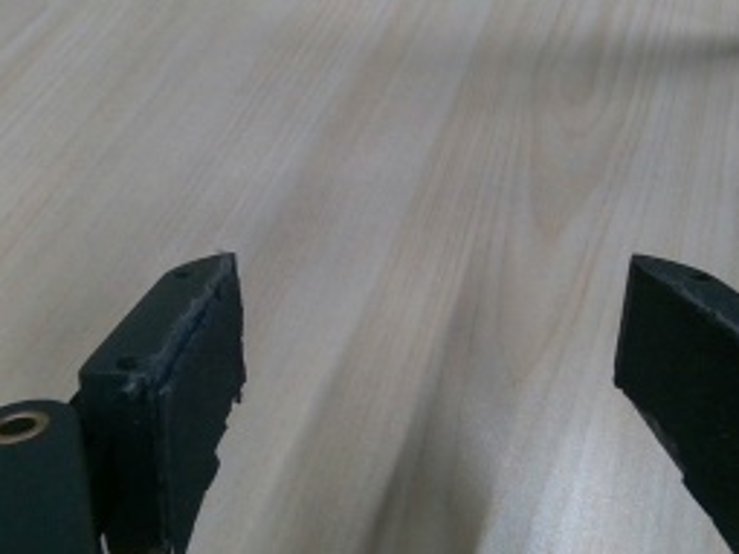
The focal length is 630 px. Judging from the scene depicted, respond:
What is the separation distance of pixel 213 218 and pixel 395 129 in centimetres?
5.8

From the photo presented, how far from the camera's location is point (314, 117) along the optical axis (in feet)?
0.58

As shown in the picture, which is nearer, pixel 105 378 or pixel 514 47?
pixel 105 378

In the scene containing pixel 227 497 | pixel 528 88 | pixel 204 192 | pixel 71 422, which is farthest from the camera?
pixel 528 88

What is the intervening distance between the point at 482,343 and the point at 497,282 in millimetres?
18

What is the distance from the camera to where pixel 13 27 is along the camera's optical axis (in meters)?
0.18

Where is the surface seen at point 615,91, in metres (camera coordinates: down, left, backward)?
(-0.059, -0.079, -0.198)

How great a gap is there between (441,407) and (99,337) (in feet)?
0.26

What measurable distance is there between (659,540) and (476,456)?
4.2cm

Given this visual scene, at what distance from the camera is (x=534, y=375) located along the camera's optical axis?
149mm

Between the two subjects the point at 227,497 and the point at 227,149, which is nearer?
the point at 227,497

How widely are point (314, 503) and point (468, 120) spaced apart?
4.51 inches

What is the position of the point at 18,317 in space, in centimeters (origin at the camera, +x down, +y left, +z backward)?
(0.9, 7.9, -14.2)

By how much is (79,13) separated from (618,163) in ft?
0.55

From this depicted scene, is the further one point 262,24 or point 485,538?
point 262,24

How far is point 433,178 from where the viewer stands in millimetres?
173

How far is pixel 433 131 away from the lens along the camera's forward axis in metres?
0.18

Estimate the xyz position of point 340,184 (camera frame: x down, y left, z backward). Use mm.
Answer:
(-25, 8, -168)

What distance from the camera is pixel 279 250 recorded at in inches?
6.18

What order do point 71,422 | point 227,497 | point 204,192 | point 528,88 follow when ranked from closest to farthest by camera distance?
point 71,422 → point 227,497 → point 204,192 → point 528,88

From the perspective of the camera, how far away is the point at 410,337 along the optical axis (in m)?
0.15

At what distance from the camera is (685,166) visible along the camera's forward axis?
18.5 centimetres

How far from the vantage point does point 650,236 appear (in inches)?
6.77
